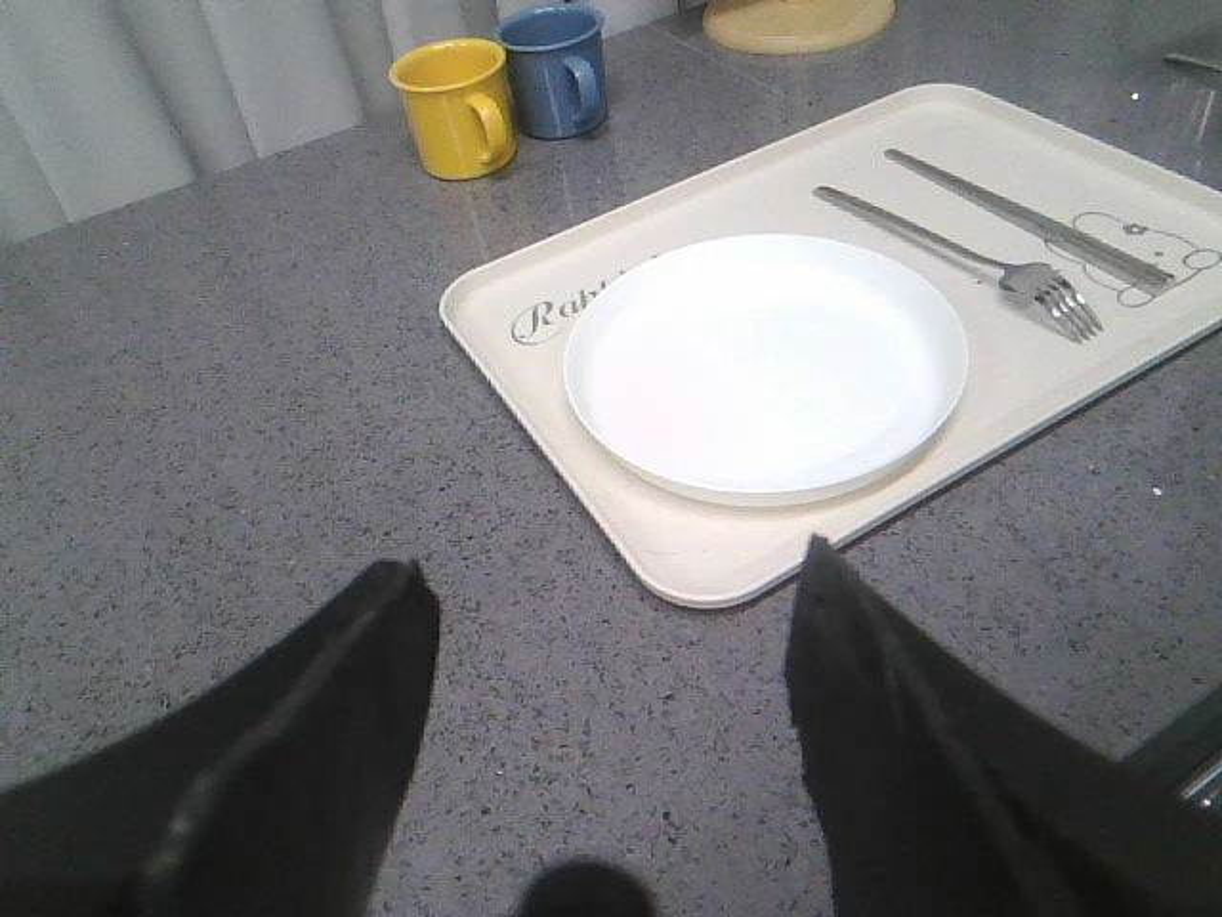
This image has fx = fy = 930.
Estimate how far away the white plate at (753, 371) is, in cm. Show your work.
Actual span ≈ 18.1 cm
Edges: (564, 370), (965, 370)
Span in pixels = 965 - 564 = 401 px
Distance = focal length × actual span / span in pixels = 930 × 18.1 / 401 = 42.0 cm
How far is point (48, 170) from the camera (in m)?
0.623
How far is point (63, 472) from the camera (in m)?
0.461
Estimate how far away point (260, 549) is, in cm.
40.7
